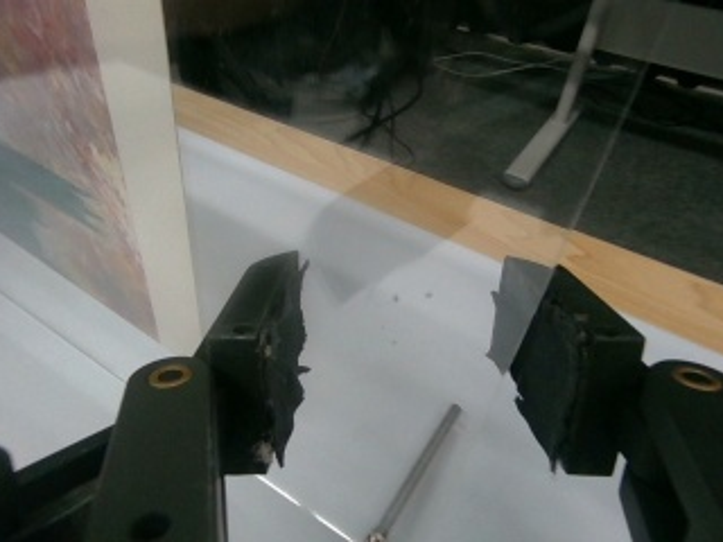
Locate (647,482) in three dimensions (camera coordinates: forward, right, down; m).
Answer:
(0.068, 0.040, 0.029)

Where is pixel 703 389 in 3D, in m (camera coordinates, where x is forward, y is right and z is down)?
(0.066, 0.046, 0.016)

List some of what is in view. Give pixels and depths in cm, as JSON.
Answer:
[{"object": "little metal pin", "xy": [416, 473], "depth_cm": 20.0}]

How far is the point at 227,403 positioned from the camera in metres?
0.076

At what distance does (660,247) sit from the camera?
1217 millimetres

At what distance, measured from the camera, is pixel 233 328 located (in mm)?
76

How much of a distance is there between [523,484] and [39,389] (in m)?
0.214

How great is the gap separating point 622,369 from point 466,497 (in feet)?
0.464

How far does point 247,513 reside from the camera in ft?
0.611

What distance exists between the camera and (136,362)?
0.229 metres

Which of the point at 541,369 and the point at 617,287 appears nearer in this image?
the point at 541,369

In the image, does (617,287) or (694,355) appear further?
(617,287)

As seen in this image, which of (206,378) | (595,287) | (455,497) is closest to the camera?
(206,378)

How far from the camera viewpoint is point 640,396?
6.9 cm

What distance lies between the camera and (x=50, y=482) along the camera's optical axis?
0.204ft

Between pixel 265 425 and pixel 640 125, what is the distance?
1847 millimetres

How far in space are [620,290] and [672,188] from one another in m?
1.318

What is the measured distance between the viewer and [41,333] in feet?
0.784
